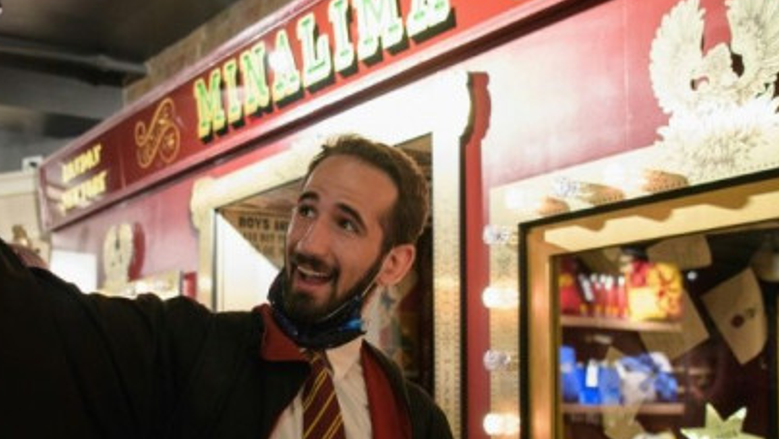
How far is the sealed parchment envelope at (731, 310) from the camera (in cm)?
336.3
